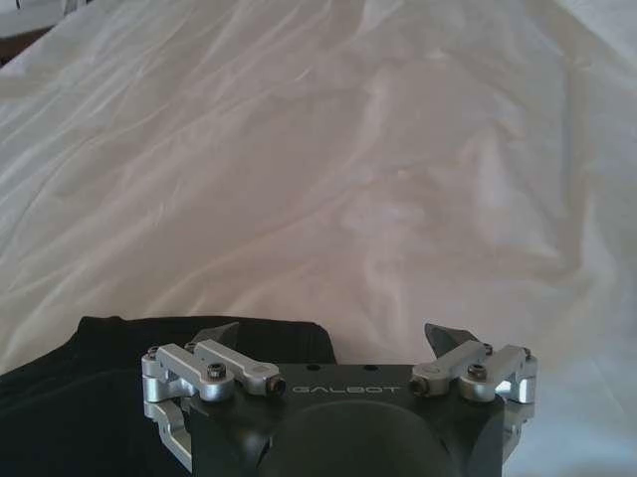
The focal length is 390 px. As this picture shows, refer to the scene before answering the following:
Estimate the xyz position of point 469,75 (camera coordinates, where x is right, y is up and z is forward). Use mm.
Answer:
(172, 185, 429)

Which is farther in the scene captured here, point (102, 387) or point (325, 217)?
point (325, 217)

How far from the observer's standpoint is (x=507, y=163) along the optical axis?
1.084 ft

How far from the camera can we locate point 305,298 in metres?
0.291

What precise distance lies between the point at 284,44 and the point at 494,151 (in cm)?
40.8

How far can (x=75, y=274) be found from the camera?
0.352 meters

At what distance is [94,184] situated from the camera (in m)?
0.444

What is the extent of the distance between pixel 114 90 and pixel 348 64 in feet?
1.265

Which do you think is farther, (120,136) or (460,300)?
(120,136)

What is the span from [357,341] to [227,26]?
70.3 centimetres

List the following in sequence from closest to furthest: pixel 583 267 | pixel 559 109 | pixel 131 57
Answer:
1. pixel 583 267
2. pixel 559 109
3. pixel 131 57

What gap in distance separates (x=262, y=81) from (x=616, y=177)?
0.418 meters

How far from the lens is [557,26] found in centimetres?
51.1

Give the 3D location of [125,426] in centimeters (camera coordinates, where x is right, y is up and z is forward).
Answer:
(-11.5, -11.4, 23.7)

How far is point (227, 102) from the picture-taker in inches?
20.12

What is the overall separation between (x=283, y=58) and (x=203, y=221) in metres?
0.331

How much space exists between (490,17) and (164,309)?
533mm

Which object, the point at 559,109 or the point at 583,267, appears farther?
the point at 559,109

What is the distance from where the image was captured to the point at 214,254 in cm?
33.7

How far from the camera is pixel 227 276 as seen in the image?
0.320m

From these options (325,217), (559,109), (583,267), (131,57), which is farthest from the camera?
(131,57)

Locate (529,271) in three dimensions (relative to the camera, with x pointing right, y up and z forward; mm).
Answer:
(139, -20, 251)

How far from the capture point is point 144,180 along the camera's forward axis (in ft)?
1.401
